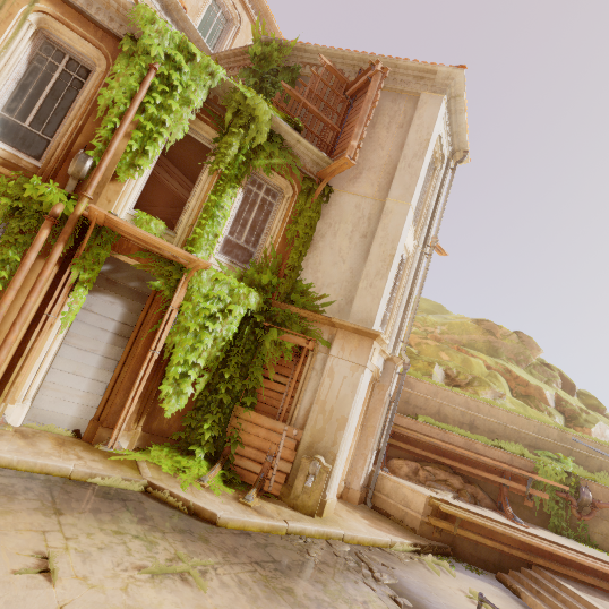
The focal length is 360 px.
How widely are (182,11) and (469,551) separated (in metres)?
18.4

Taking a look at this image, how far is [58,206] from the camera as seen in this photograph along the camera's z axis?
6944mm

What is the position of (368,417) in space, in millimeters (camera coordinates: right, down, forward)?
(1972, 3476, 11144)

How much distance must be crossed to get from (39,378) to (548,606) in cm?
1185

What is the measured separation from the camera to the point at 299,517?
7666 millimetres

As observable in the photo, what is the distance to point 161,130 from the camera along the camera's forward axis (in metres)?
8.21

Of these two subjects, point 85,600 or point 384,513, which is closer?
point 85,600

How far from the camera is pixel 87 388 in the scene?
7.86 metres

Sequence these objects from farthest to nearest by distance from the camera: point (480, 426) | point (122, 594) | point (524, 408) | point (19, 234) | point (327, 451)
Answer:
point (524, 408)
point (480, 426)
point (327, 451)
point (19, 234)
point (122, 594)

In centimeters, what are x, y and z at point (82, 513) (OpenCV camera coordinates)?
(-320, 300, 512)

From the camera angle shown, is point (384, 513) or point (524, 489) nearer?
point (384, 513)

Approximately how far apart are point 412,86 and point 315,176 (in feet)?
14.2

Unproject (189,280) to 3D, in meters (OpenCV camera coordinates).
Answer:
(-2.77, -0.58, 8.70)

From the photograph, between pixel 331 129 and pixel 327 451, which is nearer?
pixel 327 451

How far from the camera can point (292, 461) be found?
28.4 ft

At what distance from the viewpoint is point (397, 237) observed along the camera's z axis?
33.1 ft

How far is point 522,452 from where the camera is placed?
12993mm

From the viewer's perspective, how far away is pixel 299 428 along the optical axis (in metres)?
8.90

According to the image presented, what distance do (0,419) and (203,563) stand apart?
4.88m

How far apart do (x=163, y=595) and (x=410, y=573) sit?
552 centimetres

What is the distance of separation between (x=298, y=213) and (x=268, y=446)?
6.36m

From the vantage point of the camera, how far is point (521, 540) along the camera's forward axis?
347 inches

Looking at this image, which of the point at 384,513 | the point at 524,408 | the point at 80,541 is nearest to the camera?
the point at 80,541
